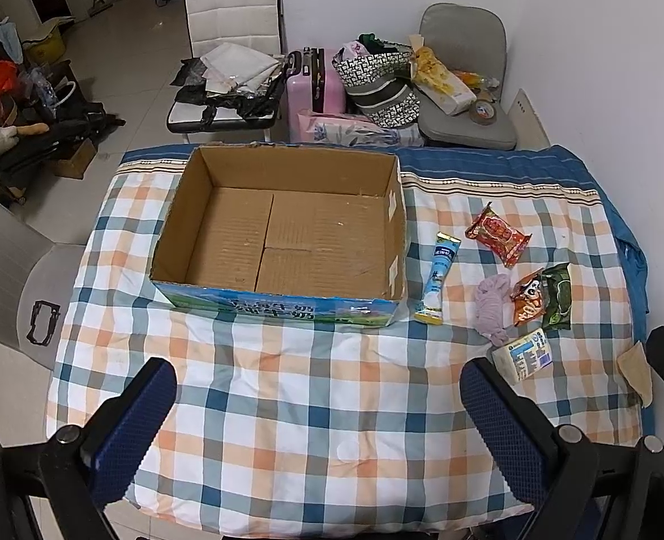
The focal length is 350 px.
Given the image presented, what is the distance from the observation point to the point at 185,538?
2.770 feet

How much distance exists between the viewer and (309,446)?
0.43 metres

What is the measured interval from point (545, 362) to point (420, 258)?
0.28 m

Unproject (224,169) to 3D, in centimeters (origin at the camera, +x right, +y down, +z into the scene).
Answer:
(-18.8, -17.6, 57.3)

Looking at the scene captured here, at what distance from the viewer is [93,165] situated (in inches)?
61.76

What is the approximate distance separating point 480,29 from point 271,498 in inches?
62.74

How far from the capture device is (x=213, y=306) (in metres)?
0.48

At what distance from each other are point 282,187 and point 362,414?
0.40 meters

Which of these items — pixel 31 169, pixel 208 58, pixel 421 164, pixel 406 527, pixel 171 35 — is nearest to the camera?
pixel 406 527

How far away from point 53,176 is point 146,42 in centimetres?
155.3

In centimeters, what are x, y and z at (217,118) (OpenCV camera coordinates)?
(-41.2, -55.0, 112.9)

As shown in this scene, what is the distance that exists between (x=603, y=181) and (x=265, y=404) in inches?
37.90

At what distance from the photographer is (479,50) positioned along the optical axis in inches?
44.47

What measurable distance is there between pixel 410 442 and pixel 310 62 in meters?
1.30

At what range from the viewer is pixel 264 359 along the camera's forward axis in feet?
1.59

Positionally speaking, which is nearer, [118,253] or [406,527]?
[406,527]

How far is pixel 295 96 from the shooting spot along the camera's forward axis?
1.19m

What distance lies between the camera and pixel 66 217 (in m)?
1.42

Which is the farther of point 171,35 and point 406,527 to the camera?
point 171,35

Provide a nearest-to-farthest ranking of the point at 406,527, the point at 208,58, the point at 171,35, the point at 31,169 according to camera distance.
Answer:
the point at 406,527 → the point at 208,58 → the point at 31,169 → the point at 171,35

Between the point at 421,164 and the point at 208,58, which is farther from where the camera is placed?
the point at 208,58

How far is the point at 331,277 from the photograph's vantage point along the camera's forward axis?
1.792ft

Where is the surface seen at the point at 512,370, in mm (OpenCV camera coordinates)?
(271, 152, 458)
